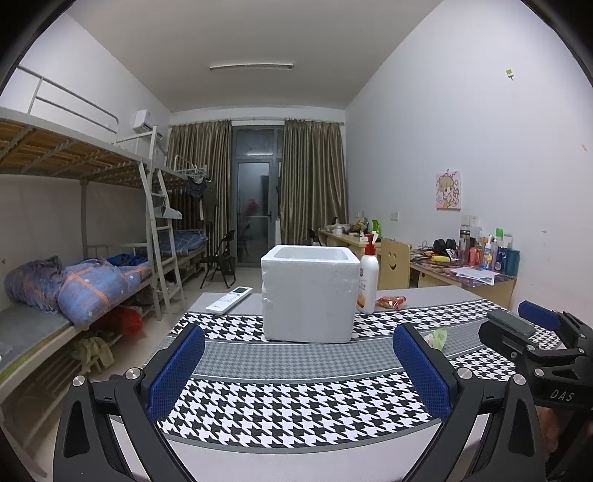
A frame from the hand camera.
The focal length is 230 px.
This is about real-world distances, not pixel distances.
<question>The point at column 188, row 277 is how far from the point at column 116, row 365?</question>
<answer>It comes to 2276 millimetres.</answer>
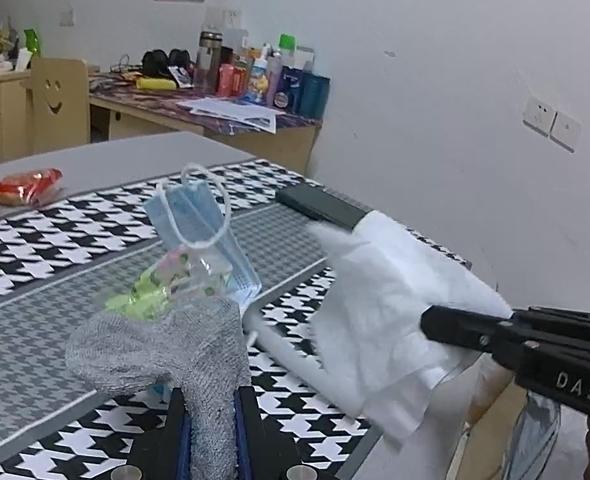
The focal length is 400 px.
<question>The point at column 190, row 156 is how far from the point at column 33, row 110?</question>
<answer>It comes to 1042 millimetres.</answer>
